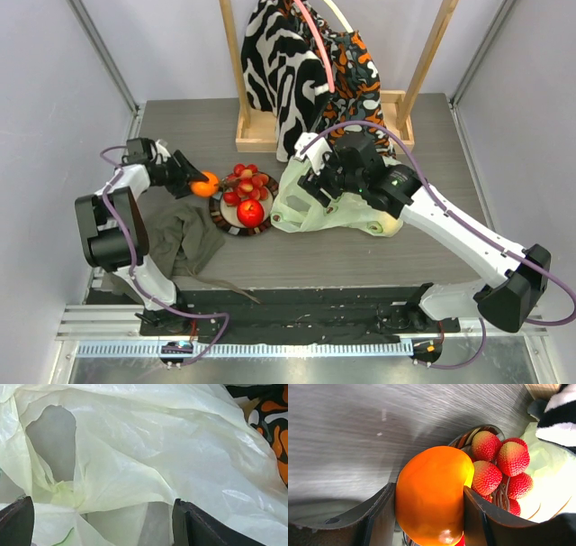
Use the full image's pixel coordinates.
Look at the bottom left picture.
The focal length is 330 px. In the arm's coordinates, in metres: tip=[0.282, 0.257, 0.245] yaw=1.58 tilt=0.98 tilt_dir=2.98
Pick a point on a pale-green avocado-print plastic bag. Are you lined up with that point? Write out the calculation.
Pale-green avocado-print plastic bag: at (143, 443)
Where the gripper would land if lowered vertically: (63, 502)
Gap right in the picture ~ 0.065 m
Gap up in the picture ~ 0.052 m
Picture right, in the arm's axes = (cos(yaw), sin(yaw)) = (cos(1.58), sin(1.58)) = (-0.009, 1.000)
Picture up, in the arm's axes = (-sin(yaw), cos(yaw)) = (-1.000, -0.009)
Move = gap right * picture right + gap up * picture up = 0.065 * (-0.009, 1.000) + 0.052 * (-1.000, -0.009) = (-0.053, 0.065) m
Target = tip + move = (0.282, 0.257) + (-0.053, 0.065) = (0.229, 0.322) m
Length of the move = sqrt((-0.053)**2 + 0.065**2) = 0.084 m
Lined up (within 0.02 m)? 0.084 >= 0.02, so no
